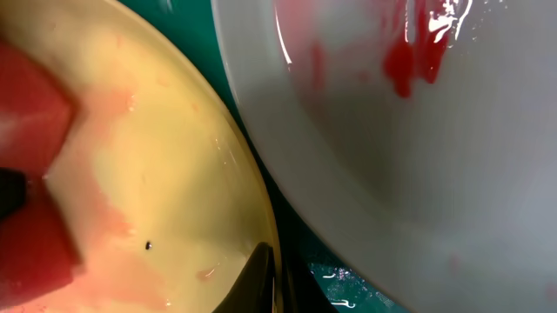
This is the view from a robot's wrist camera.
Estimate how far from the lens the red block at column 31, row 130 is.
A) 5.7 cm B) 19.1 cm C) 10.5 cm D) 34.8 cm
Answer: C
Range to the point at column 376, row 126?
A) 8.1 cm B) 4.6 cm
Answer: A
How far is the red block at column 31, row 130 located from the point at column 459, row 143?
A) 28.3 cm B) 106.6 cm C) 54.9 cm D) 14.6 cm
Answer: D
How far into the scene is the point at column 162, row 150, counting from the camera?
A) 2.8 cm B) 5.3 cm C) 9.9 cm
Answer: C
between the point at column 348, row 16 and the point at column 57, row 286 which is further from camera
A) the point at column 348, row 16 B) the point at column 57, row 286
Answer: B
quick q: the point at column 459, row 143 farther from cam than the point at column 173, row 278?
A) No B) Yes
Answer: A
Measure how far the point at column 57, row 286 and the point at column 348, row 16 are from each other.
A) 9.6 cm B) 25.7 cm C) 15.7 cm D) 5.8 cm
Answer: C
